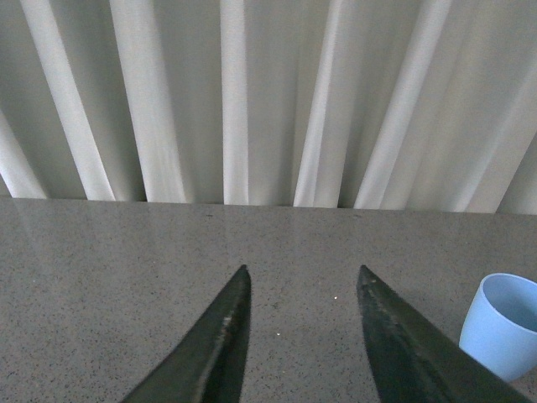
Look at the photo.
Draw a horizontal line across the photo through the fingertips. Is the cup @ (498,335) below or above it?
below
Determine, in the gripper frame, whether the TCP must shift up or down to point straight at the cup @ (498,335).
down
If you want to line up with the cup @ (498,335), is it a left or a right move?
right
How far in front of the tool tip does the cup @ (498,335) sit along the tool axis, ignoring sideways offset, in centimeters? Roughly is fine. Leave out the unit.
13
